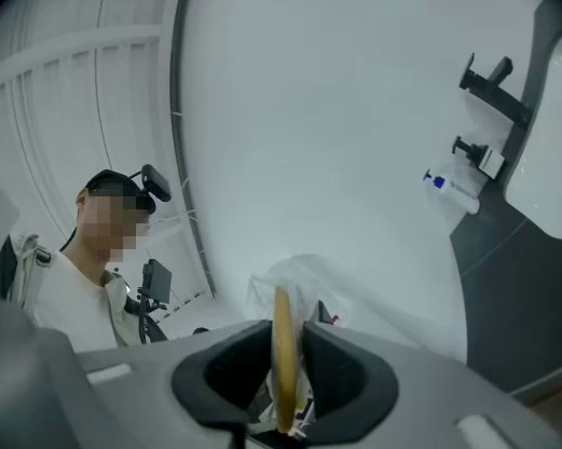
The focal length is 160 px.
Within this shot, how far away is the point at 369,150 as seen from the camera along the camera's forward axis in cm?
47.1

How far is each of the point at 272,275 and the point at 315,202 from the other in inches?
16.46

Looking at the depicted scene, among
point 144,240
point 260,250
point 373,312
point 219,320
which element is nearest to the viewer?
point 373,312

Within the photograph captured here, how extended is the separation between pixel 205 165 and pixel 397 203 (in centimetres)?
133.4

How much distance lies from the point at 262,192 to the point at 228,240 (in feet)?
2.58

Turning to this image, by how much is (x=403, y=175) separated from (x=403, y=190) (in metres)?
0.05

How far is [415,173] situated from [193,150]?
1.57 metres

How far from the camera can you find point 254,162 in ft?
2.81

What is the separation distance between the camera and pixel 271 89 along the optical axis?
1.977 ft

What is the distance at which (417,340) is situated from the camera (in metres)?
0.52

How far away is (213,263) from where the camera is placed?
225.0cm

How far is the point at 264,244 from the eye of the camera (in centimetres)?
109.8

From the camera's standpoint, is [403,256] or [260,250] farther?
[260,250]

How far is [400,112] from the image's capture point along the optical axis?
0.36 metres

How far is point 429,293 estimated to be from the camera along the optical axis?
0.45 metres

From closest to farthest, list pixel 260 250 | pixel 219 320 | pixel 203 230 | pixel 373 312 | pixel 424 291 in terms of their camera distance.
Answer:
pixel 424 291 < pixel 373 312 < pixel 260 250 < pixel 203 230 < pixel 219 320

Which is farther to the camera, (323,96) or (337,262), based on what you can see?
(337,262)

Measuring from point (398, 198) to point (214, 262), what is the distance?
2266 mm

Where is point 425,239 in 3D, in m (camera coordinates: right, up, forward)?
(0.484, -0.039, 0.431)

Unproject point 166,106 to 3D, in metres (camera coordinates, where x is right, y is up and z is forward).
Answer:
(-0.974, 1.028, 1.076)

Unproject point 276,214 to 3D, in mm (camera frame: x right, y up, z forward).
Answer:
(-24, 57, 895)

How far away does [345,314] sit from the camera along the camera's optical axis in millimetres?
672
